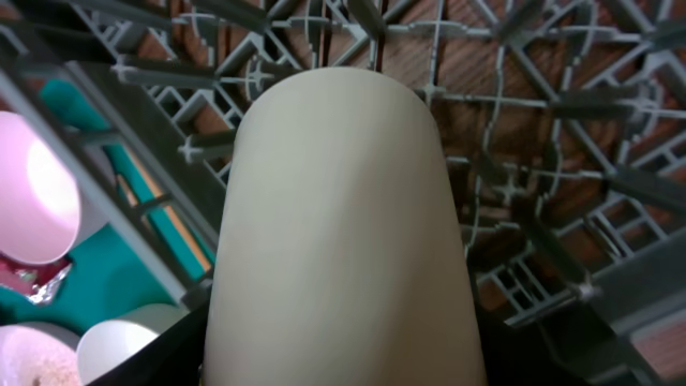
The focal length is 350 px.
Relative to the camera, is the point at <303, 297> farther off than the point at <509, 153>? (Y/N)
N
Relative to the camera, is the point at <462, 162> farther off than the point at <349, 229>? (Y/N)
Y
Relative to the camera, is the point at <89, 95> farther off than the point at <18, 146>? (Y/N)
N
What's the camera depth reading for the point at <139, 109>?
~23 centimetres
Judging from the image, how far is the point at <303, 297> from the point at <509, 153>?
~19 centimetres
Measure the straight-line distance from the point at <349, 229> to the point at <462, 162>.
~17 centimetres
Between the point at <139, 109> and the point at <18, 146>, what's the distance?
~13 centimetres
